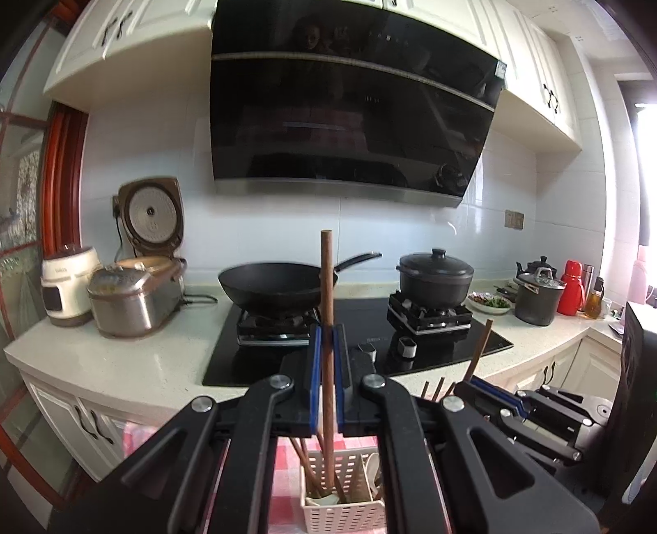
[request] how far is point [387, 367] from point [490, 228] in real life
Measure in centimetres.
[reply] Best guess: 98.0 cm.
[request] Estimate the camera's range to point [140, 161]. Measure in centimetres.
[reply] That's 71.9 cm.
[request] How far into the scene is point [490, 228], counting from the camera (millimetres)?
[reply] Around 1073 mm.
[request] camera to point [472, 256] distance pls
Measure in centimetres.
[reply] Its depth is about 108.9 cm.
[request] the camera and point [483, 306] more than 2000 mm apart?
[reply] no
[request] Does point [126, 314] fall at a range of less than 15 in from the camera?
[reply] no
